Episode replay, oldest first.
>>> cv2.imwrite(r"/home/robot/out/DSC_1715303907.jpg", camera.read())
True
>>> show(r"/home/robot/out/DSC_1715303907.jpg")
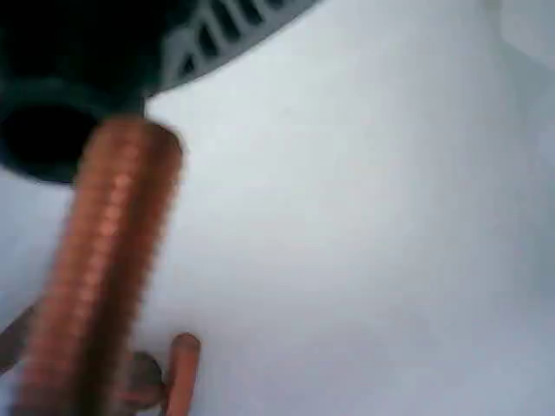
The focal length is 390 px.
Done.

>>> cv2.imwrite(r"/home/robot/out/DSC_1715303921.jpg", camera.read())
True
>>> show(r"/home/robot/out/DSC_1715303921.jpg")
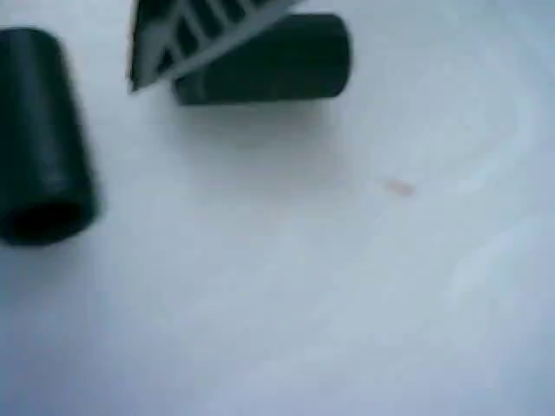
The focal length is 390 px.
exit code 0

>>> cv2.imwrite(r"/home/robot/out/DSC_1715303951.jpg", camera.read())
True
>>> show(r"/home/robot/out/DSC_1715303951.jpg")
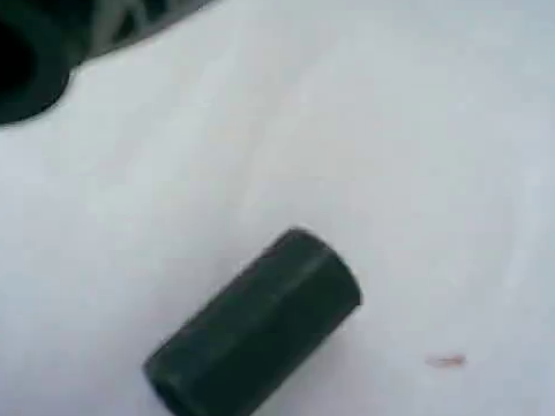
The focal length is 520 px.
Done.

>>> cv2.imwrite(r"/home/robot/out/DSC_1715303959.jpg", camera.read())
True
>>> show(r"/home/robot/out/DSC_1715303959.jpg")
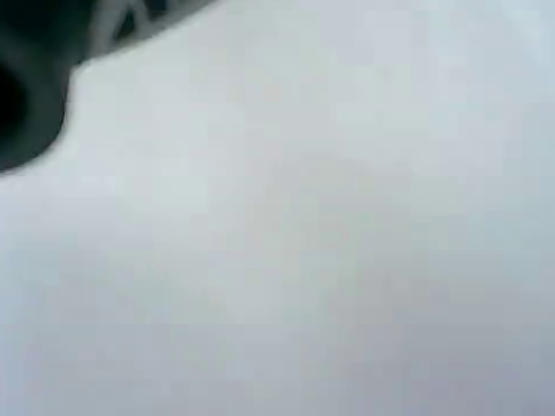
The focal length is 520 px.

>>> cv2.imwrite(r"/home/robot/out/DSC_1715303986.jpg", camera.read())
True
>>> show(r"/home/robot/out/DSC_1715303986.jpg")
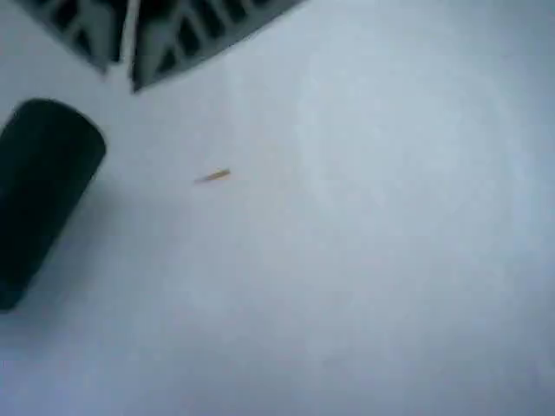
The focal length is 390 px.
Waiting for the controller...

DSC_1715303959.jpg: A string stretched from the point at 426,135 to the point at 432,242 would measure 4.3 centimetres.
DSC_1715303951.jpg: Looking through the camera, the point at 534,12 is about 21.1 centimetres away.
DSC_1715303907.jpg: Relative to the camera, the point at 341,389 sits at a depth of 20.0 centimetres.
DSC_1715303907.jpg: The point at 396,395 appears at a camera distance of 19.5 centimetres.
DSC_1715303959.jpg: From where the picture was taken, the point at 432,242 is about 19.7 centimetres away.
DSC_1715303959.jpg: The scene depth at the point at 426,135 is 17.7 centimetres.
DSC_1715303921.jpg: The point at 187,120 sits 17.8 centimetres from the camera.
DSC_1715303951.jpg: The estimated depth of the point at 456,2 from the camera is 20.9 centimetres.
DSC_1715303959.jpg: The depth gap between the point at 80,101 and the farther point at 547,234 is 2.8 centimetres.
